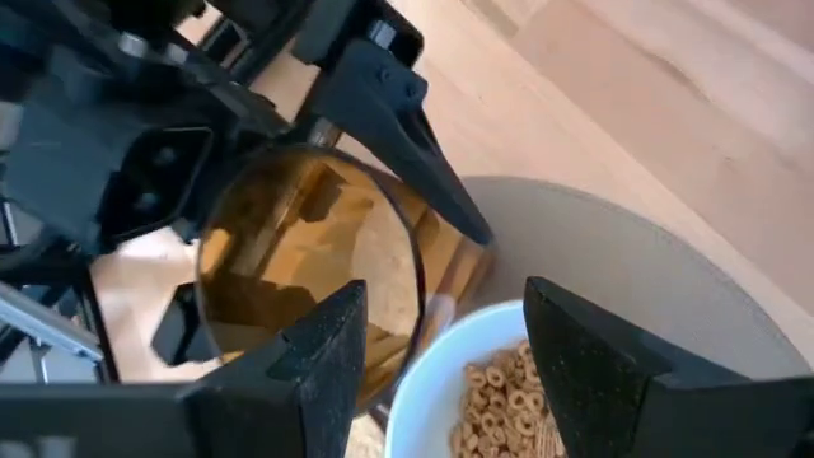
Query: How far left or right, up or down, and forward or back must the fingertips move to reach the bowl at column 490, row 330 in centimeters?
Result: Right by 3.3 cm, down by 6.9 cm, forward by 8.4 cm
